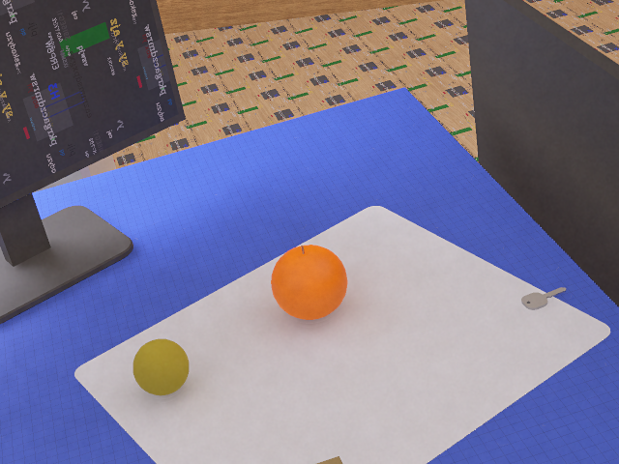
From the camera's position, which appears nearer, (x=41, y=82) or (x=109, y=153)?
(x=41, y=82)

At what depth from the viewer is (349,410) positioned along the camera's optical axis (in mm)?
1041

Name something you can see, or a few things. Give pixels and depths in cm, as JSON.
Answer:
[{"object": "ball", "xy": [161, 366], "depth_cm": 106.8}, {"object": "key", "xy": [540, 299], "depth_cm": 113.5}, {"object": "monitor", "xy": [5, 133], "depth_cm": 126.4}]

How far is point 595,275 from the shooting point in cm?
142.4

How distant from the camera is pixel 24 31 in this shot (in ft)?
4.050

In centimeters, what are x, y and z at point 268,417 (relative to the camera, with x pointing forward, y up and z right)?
(105.1, -18.3, -4.1)

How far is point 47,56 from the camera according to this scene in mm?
1264

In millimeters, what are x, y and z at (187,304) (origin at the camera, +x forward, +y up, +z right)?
(1235, -84, -142)

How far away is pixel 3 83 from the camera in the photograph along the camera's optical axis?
1241 mm

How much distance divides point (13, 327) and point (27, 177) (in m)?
0.188

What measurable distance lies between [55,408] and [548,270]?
0.554 metres

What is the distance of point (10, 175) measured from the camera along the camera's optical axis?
4.223 feet

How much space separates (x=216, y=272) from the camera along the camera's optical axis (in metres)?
1.281

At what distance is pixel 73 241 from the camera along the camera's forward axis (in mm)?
1375

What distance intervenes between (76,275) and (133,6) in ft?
1.120

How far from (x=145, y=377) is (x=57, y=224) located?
0.418 metres
